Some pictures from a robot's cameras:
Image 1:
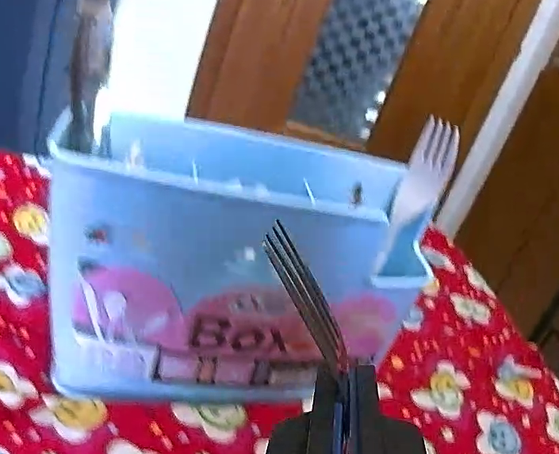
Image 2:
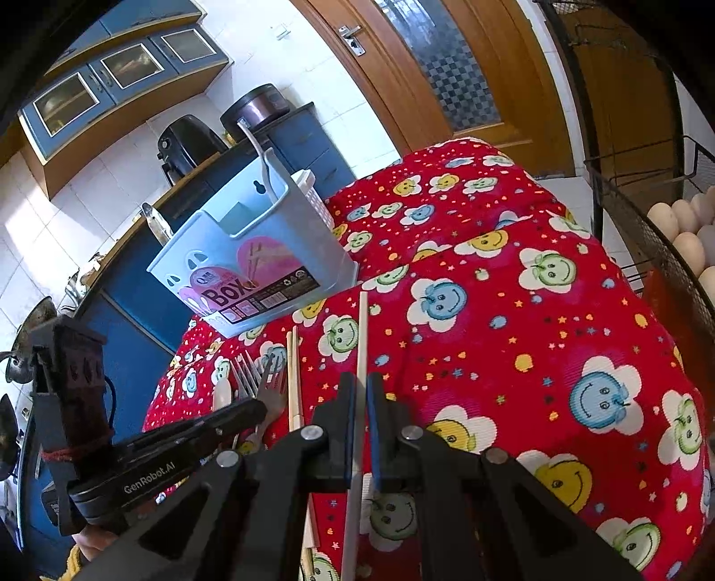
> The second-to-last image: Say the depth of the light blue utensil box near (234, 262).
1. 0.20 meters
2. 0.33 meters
1
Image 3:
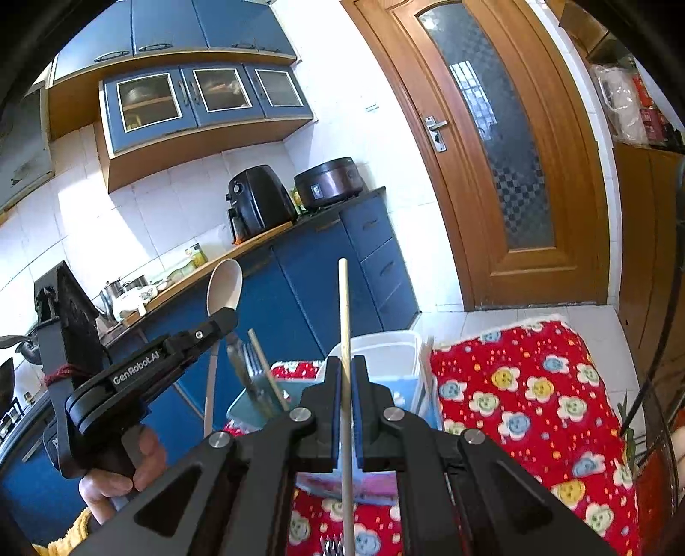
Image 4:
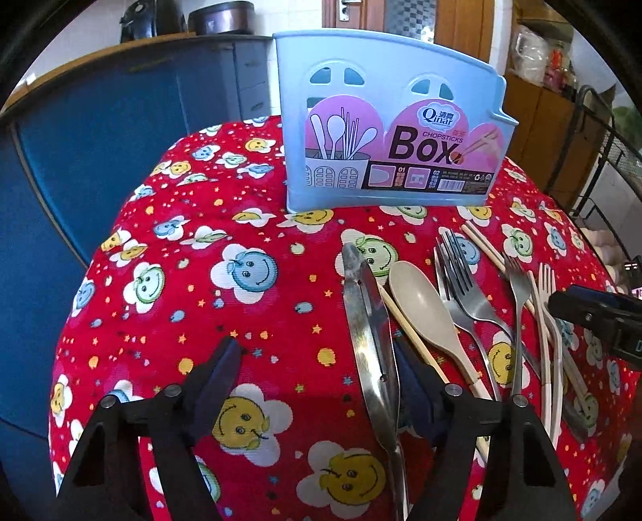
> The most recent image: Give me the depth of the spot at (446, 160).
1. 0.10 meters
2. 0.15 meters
2
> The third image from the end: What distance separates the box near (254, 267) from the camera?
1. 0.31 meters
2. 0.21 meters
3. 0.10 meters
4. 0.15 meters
2
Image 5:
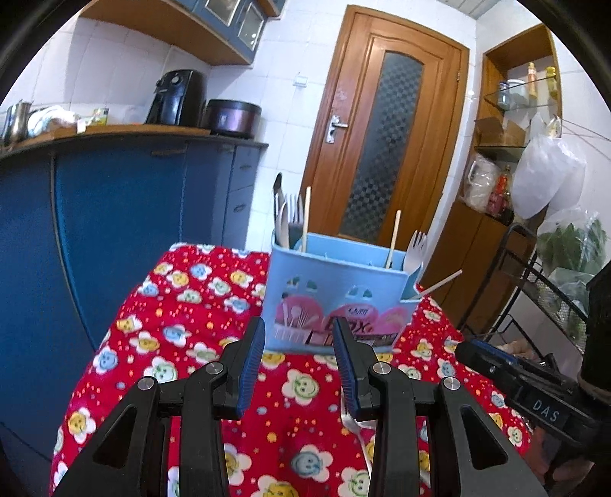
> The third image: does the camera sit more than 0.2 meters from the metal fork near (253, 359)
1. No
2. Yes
2
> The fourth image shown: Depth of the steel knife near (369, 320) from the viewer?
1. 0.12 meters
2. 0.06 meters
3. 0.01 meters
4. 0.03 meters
1
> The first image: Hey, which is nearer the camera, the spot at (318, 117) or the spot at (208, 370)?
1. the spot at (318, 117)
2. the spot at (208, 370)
2
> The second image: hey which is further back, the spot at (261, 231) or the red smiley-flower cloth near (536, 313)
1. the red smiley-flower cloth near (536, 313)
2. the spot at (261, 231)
2
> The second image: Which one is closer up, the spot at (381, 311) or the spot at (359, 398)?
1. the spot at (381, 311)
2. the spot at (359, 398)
2
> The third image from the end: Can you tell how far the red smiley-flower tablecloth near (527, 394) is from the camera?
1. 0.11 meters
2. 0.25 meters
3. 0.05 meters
2
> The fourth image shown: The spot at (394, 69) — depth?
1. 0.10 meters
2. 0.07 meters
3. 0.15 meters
1
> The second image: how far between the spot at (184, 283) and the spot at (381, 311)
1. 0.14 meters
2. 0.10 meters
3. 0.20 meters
3
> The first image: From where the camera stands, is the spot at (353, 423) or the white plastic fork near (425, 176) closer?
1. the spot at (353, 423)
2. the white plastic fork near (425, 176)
1
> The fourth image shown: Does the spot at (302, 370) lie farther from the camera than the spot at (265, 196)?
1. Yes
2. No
2
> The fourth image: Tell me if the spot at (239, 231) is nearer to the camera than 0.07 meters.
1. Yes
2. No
2
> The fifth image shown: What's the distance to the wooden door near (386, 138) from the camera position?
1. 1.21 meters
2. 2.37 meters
1
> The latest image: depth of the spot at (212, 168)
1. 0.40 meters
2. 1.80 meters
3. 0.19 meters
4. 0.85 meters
4
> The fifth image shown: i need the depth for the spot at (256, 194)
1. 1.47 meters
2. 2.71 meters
1
